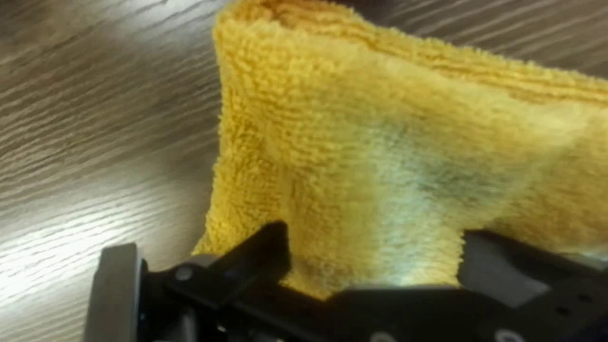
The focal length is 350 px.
<question>Which of the two, point (386,119) or point (93,129), is further from the camera? Reply in plain English.</question>
<answer>Probably point (93,129).</answer>
<question>Is point (534,160) in front of point (59,42), as seen from the camera? Write 1 for yes and 0 for no.</question>
<answer>1</answer>
<question>camera to point (182,175) distance pls
Reply in plain English.</question>
<answer>About 0.150 metres.</answer>
<question>From the camera's point of view, is point (229,123) more than 0.08 metres away? Write 1 for yes and 0 for no.</question>
<answer>1</answer>
<question>Let me know whether point (453,178) is farther from the camera than 0.1 metres. Write 1 for yes and 0 for no.</question>
<answer>1</answer>
